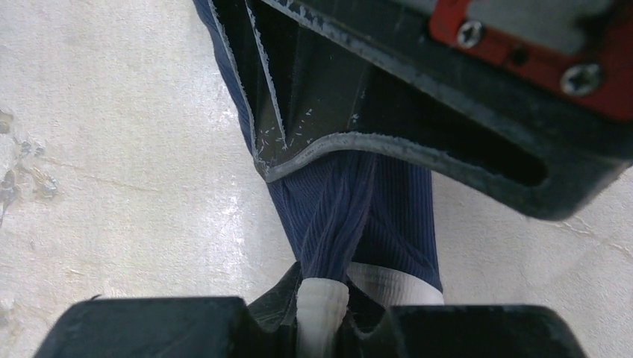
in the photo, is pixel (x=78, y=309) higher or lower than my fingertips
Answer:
lower
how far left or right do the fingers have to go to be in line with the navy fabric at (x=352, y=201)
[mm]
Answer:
right 12
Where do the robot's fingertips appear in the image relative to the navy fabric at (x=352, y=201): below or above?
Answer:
below
